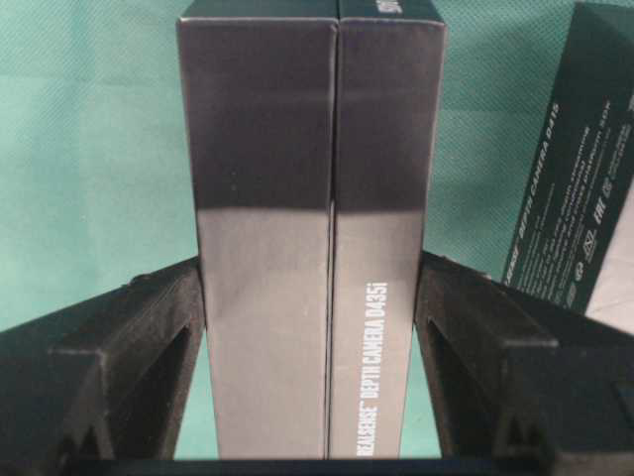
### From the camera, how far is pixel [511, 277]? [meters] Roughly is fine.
Roughly 0.24 metres.

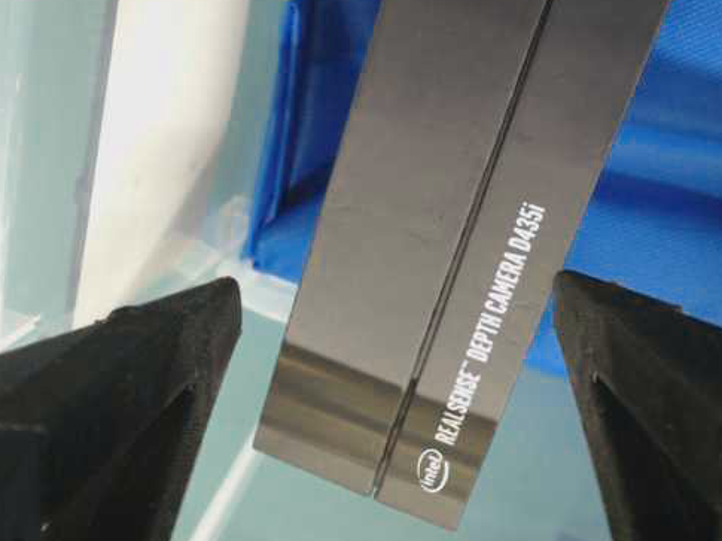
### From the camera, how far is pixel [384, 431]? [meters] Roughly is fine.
Roughly 0.22 metres.

